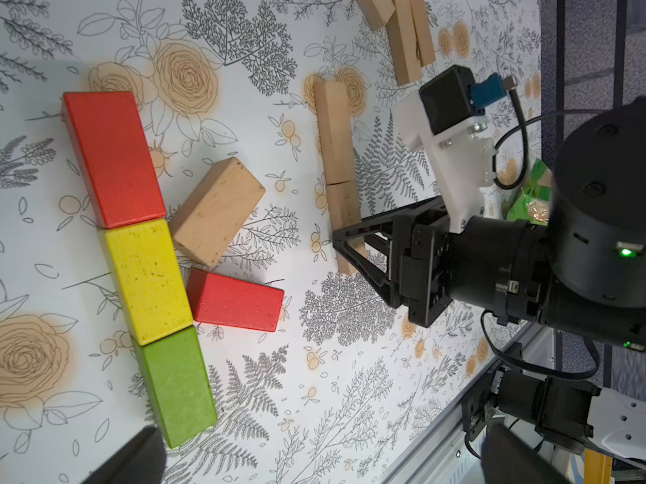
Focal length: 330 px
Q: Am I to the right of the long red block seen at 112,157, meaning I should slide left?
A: Yes.
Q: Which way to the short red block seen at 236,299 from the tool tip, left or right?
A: Left.
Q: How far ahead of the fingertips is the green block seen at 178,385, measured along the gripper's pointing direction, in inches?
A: 2.8 inches.
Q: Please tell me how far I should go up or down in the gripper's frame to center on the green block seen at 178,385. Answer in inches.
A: 2.3 inches down.
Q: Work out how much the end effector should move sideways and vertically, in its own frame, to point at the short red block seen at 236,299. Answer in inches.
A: 2.0 inches left, 1.1 inches down.
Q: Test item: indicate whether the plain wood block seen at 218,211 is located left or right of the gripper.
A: Left.
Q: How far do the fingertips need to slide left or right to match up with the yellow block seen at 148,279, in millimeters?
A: 89 millimeters left.
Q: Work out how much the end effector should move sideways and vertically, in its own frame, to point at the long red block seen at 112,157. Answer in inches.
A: 3.9 inches left, 2.2 inches up.
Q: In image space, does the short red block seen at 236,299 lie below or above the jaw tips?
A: Above.
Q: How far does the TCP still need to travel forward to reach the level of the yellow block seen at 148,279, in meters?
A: 0.086 meters.
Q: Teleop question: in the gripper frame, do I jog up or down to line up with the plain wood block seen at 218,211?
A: Up.
